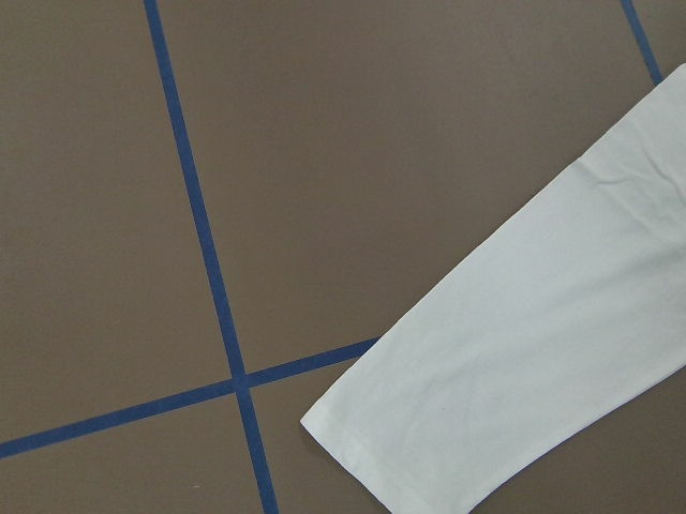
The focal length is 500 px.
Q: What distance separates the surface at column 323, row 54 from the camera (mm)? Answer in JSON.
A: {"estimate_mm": 403}
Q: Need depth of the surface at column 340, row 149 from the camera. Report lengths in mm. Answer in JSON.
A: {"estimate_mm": 391}
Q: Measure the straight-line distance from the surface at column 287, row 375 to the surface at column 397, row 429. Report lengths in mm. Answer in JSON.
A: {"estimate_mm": 87}
